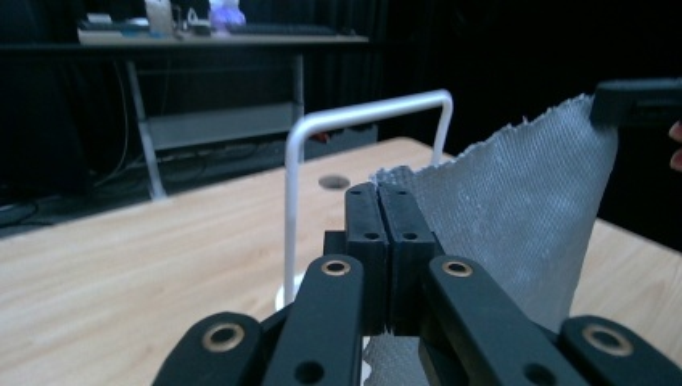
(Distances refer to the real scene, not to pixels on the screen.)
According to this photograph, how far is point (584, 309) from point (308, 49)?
3.455ft

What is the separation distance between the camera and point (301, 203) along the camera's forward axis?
1.591 ft

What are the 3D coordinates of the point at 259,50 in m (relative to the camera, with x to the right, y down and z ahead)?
(-0.242, -0.431, 1.056)

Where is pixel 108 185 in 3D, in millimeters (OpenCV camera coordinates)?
(-1128, -33, 1688)

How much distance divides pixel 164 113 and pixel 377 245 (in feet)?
6.276

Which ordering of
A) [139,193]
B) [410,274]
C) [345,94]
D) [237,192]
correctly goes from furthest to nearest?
[345,94] > [139,193] > [237,192] > [410,274]

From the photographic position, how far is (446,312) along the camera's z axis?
0.201 feet

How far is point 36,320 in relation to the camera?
294 mm

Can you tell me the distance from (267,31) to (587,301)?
1306 millimetres

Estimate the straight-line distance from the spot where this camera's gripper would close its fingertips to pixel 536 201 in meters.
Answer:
0.128

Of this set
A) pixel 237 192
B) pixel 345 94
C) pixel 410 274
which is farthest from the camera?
pixel 345 94

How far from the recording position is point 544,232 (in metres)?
0.193

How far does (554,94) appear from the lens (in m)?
1.158

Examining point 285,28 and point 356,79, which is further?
point 356,79

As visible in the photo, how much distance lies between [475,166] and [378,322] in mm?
122

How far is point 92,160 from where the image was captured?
168.0 cm

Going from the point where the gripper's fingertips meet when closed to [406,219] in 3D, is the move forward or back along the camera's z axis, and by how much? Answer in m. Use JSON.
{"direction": "back", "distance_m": 0.025}

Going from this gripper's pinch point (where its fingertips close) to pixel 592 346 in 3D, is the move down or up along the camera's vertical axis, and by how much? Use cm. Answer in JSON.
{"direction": "down", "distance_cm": 1.7}

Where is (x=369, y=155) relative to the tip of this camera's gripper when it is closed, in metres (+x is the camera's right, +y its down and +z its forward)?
(0.044, -0.076, 0.534)

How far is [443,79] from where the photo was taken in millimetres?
1492

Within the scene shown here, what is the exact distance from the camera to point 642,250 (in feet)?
1.430

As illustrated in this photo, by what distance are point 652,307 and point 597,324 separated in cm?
41.6

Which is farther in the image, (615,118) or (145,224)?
(145,224)

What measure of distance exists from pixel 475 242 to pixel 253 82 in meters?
1.968

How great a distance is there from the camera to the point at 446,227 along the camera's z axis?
0.168 meters

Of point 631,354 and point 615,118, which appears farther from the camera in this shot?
point 615,118

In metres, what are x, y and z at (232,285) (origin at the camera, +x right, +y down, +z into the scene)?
(-0.106, 0.092, 0.343)
